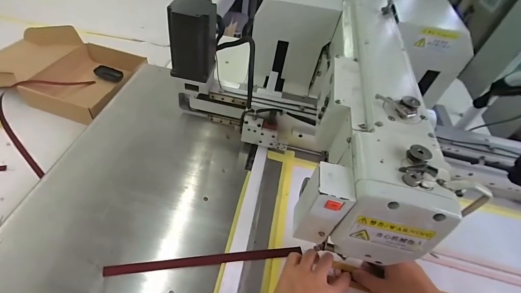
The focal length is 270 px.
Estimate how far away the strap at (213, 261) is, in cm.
49.5
